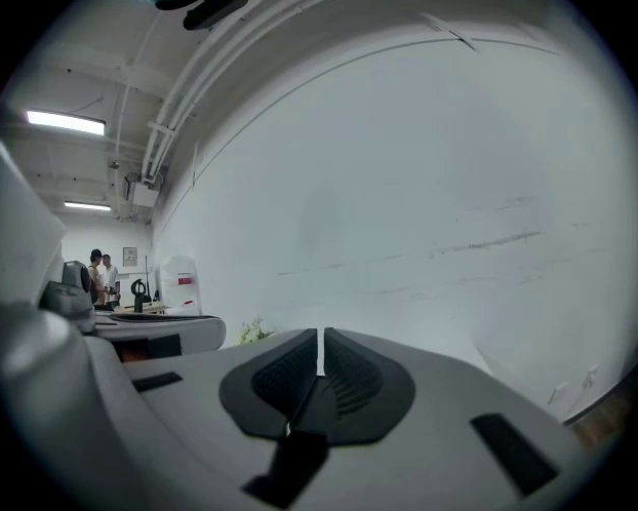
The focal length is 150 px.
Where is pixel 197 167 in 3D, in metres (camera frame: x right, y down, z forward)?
(-1.318, -0.946, 1.291)

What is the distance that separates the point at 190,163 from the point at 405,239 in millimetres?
2414

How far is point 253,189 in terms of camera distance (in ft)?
2.512

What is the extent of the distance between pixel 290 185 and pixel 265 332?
2.093 feet

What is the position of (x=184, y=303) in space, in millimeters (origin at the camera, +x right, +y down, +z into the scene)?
(-1181, 422, 1081)

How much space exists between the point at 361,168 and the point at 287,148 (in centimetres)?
40.5

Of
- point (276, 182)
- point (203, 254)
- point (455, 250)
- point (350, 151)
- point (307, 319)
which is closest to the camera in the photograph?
point (455, 250)

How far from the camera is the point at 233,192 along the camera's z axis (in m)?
0.870

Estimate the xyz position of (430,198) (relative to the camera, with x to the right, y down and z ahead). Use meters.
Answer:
(0.331, -0.169, 0.388)

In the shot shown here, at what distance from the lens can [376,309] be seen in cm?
46.8

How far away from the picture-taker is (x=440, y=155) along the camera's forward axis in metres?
0.359

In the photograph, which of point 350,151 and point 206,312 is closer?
point 350,151

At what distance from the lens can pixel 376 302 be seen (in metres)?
0.469

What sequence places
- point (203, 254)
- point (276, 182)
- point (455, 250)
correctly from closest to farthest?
point (455, 250), point (276, 182), point (203, 254)

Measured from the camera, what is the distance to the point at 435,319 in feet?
1.247

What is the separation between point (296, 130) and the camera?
0.629m

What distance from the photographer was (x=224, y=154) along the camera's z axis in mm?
982

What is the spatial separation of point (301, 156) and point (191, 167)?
176.9 centimetres

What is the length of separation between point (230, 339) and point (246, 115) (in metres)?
1.632

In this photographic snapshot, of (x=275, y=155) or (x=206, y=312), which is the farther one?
(x=206, y=312)

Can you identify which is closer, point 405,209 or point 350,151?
point 405,209

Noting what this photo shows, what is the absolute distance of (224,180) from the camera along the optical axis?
94.3 centimetres

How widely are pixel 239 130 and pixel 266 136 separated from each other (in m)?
0.410
